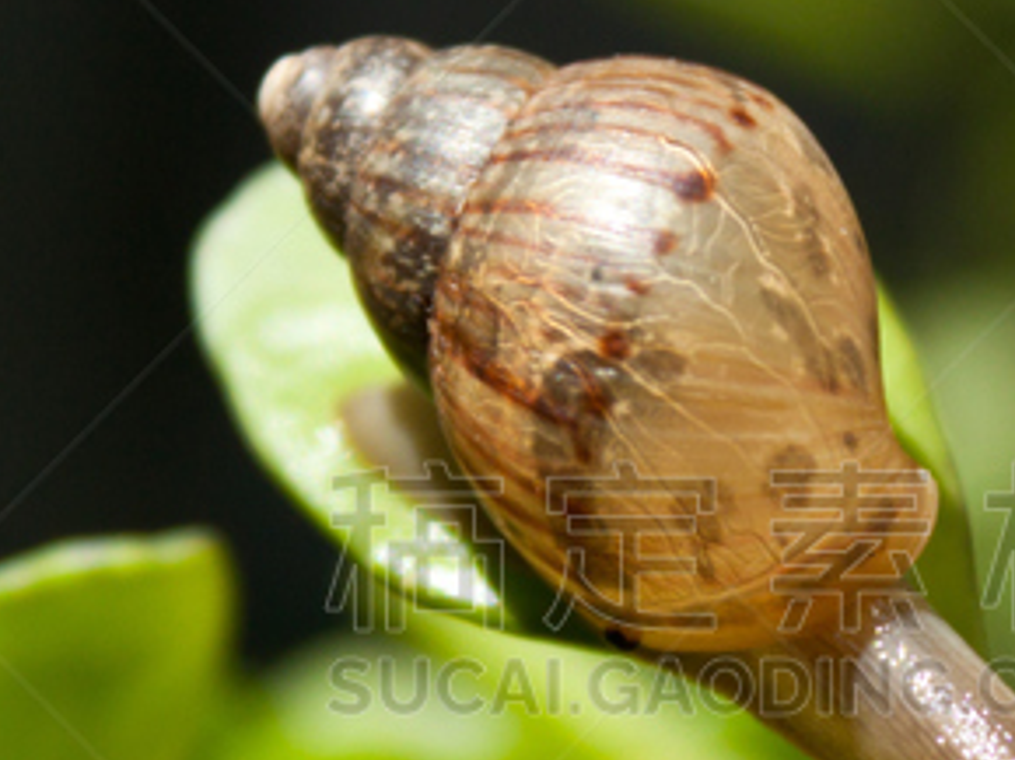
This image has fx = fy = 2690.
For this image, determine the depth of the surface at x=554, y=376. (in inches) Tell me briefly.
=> I'd estimate 3.3 inches.
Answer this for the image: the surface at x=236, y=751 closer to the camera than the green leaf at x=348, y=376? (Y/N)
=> N
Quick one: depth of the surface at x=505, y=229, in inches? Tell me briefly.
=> The surface at x=505, y=229 sits about 3.5 inches away.
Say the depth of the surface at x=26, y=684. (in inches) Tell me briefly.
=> Roughly 4.0 inches.
